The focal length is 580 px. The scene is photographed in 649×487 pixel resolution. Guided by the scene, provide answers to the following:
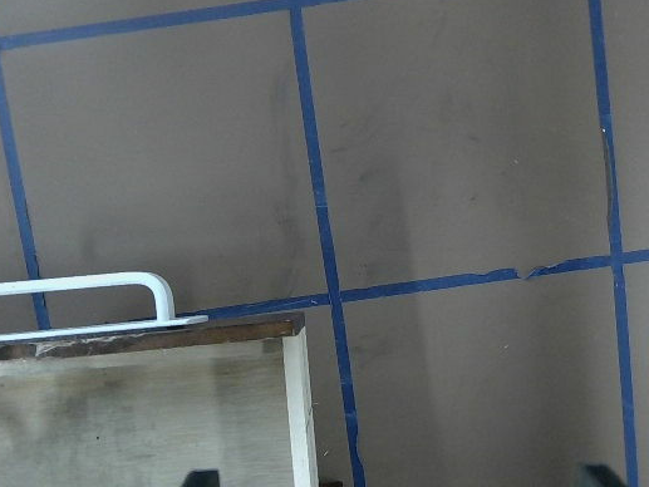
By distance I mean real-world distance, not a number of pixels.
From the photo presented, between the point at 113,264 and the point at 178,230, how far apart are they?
62 mm

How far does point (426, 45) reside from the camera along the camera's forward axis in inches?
18.40

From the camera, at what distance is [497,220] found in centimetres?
47.6

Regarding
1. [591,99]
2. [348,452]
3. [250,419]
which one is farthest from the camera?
[348,452]

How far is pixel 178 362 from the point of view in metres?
0.38

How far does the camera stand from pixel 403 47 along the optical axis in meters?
0.47

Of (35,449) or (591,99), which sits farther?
(591,99)

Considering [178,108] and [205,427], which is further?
[178,108]

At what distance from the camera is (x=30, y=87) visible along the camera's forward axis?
1.581 ft

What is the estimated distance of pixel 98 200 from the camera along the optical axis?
487 millimetres

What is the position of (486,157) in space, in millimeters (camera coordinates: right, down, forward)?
(133, -71, 473)

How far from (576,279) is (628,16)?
216mm

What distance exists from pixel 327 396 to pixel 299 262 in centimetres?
11.7

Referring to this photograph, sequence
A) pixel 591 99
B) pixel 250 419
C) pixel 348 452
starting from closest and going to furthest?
pixel 250 419 → pixel 591 99 → pixel 348 452

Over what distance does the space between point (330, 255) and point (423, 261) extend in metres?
0.08

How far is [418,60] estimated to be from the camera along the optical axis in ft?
1.54

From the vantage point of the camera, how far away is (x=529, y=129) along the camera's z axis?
47.0 cm

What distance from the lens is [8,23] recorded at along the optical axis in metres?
0.48

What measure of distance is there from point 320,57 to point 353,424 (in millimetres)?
308

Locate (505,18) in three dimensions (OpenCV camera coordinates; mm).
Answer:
(145, -180, 463)

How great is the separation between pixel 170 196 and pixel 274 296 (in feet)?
0.39

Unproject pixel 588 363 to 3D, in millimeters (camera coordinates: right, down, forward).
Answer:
(225, 103, 483)

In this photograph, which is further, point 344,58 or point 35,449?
point 344,58
